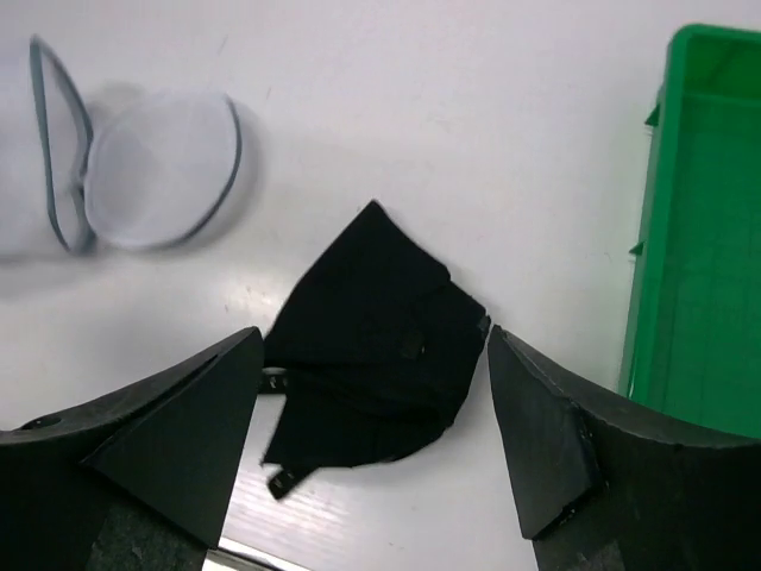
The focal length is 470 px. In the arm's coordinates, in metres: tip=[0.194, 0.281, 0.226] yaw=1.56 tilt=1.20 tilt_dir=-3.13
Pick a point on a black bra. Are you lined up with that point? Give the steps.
Black bra: pixel (375, 345)
Going straight down, the gripper lands at: (404, 393)
Offset right in the picture ≈ -0.020 m
Offset up in the picture ≈ 0.034 m
Picture right, in the arm's axes = (cos(yaw), sin(yaw)) = (cos(1.56), sin(1.56)) = (0.011, 1.000)
Picture up, in the arm's axes = (-sin(yaw), cos(yaw)) = (-1.000, 0.011)
Move = offset right × picture right + offset up × picture up = -0.020 × (0.011, 1.000) + 0.034 × (-1.000, 0.011) = (-0.034, -0.020) m
Goal = tip + move = (0.194, 0.281) + (-0.034, -0.020) = (0.160, 0.261) m
Length of the move = √((-0.034)² + (-0.020)²) = 0.039 m
Lined up (within 0.02 m)? 0.039 ≥ 0.02, so no
